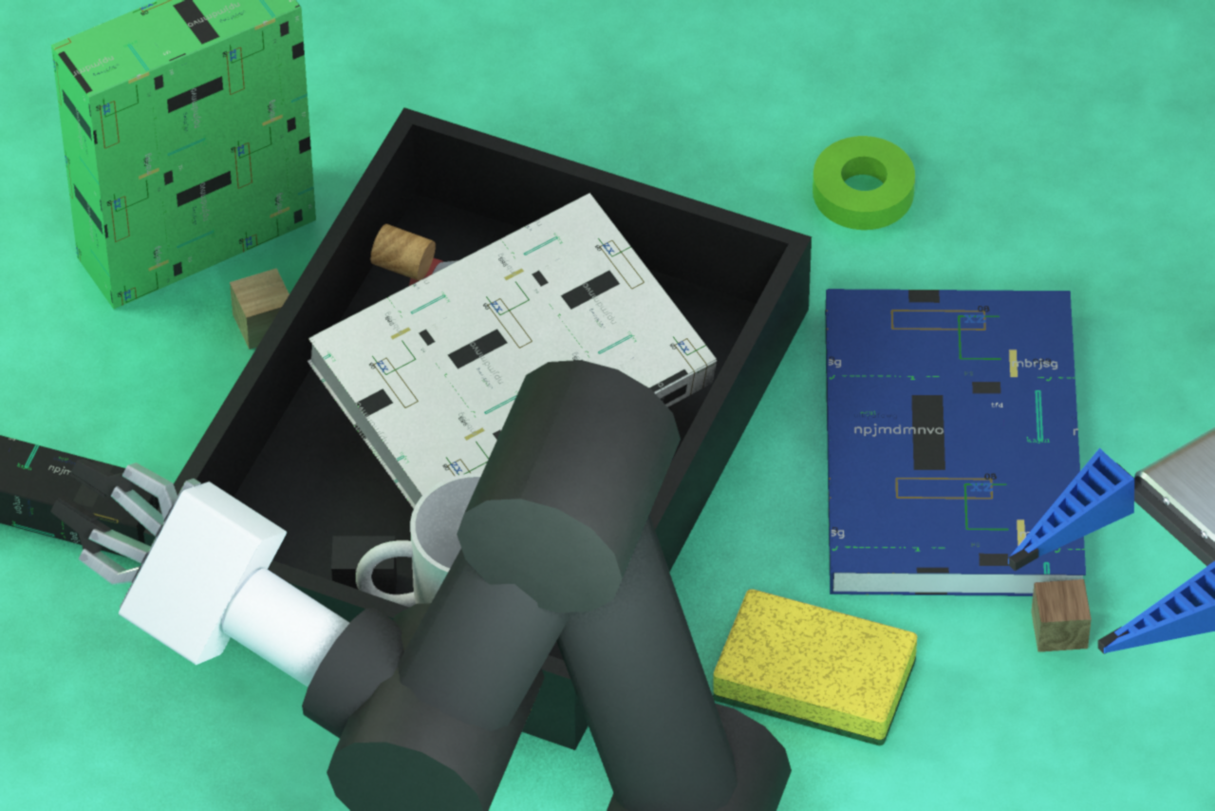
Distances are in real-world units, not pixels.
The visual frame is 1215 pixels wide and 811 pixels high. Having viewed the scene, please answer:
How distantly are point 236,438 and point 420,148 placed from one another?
10.98 inches

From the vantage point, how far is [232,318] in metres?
3.58

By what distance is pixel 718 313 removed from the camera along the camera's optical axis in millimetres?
3581

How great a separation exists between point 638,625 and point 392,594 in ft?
1.38

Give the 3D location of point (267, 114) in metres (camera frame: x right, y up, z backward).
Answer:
(-0.228, 0.195, -3.531)

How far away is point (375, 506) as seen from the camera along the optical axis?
11.405 ft

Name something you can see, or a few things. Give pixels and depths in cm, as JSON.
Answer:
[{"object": "cube", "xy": [257, 304], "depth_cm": 354.7}, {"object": "cylinder", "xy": [402, 252], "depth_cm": 353.4}]

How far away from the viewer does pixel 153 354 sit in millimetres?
3563

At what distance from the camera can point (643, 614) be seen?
9.916 feet

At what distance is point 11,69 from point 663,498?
643 millimetres

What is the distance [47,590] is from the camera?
3.44 m

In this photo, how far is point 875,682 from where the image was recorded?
10.998 feet

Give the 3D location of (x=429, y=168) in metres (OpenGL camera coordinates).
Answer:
(-0.122, 0.163, -3.623)

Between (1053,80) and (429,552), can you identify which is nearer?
(429,552)

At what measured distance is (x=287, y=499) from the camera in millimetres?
3480

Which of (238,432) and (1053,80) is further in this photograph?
(1053,80)

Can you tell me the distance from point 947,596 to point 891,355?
18.9 cm
